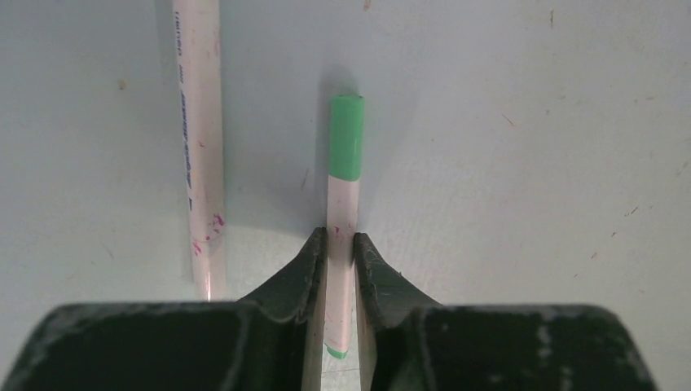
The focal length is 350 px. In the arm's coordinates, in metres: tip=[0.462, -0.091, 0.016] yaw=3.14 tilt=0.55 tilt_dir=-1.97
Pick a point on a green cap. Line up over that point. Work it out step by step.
Green cap: pixel (346, 103)
Spot straight below the gripper: (341, 234)
Gap right in the image ~ 0.001 m
Gap up in the image ~ 0.056 m
Image right, in the arm's axes = (cos(yaw), sin(yaw)) = (cos(3.14), sin(3.14)) = (-1.000, 0.002)
Image up, in the arm's axes = (-sin(yaw), cos(yaw)) = (-0.002, -1.000)
Move = gap right * image right + gap up * image up = 0.001 * (-1.000, 0.002) + 0.056 * (-0.002, -1.000) = (-0.001, -0.056) m
Goal = tip + move = (0.462, -0.091) + (-0.001, -0.056) = (0.461, -0.147) m
Distance to move = sqrt((-0.001)**2 + (-0.056)**2) = 0.056 m
Lined up before the move (within 0.02 m)? 0.056 >= 0.02, so no
